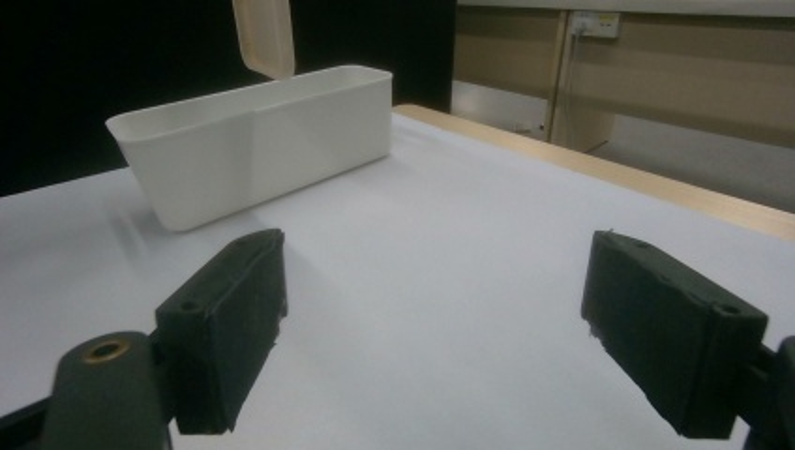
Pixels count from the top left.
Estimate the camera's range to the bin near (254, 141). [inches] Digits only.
15.0
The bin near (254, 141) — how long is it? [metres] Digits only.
0.262
